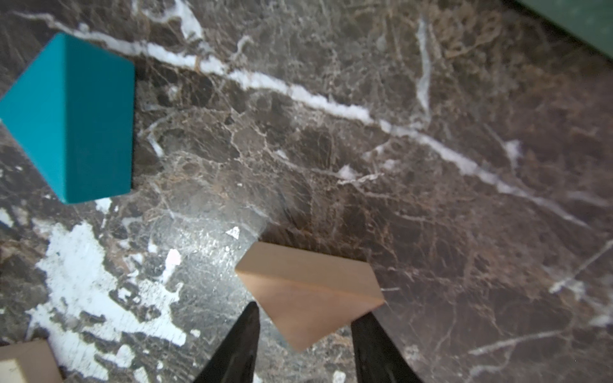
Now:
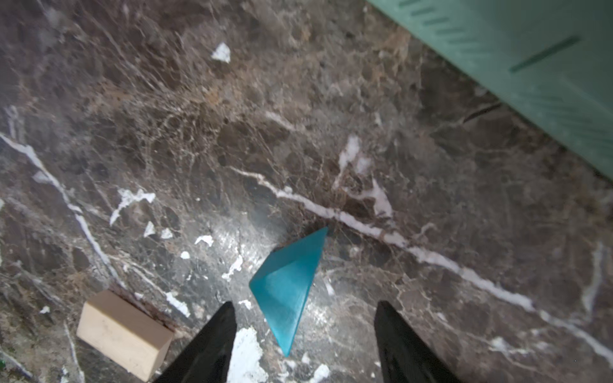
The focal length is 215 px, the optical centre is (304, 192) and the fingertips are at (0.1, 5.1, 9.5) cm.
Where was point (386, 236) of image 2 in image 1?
[203, 64]
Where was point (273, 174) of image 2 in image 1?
[62, 10]
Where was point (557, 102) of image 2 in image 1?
out of view
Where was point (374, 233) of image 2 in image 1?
[189, 64]
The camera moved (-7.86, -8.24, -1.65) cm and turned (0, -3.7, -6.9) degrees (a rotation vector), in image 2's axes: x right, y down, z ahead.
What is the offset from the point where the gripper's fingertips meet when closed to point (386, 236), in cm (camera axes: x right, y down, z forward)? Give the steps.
In image 1: (203, 64)
Lens distortion: small
Corrected for the turn = (203, 64) rotated by (0, 3.7, 6.9) degrees = (235, 57)
Parallax in y = 57 − 236 = -179 px
Pixels from centre = 57 − 192 = -135 px
Depth = (focal length × move down − pixels from centre × move ahead) / parallax = (215 × (-8.24) − (-135) × (-1.65)) / (-179) = (-1771.6 − 222.75) / (-179) = -1994.35 / (-179) = 11.1 cm
Right of the camera ≈ 4.3 cm
Down from the camera ≈ 2.1 cm
Offset = (right, down, depth) − fingertips = (4.3, 2.1, 11.1) − (0.1, 5.1, 9.5) = (4.2, -3.0, 1.6) cm
Between the fingers? no
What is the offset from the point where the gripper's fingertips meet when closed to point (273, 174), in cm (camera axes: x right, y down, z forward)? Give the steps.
In image 1: (62, 10)
Lens distortion: small
Corrected for the turn = (62, 10) rotated by (0, 3.7, 6.9) degrees = (113, -4)
Parallax in y = -4 − 174 = -178 px
Pixels from centre = -4 − 192 = -196 px
Depth = (focal length × move down − pixels from centre × move ahead) / parallax = (215 × (-8.24) − (-196) × (-1.65)) / (-178) = (-1771.6 − 323.4) / (-178) = -2095 / (-178) = 11.8 cm
Right of the camera = (x − centre x) × depth / focal length = (273 − 304) × 11.8 / 215 = -1.7 cm
Down from the camera = (y − centre y) × depth / focal length = (174 − 192) × 11.8 / 215 = -1.0 cm
Offset = (right, down, depth) − fingertips = (-1.7, -1.0, 11.8) − (0.1, 5.1, 9.5) = (-1.8, -6.1, 2.3) cm
Between the fingers? no
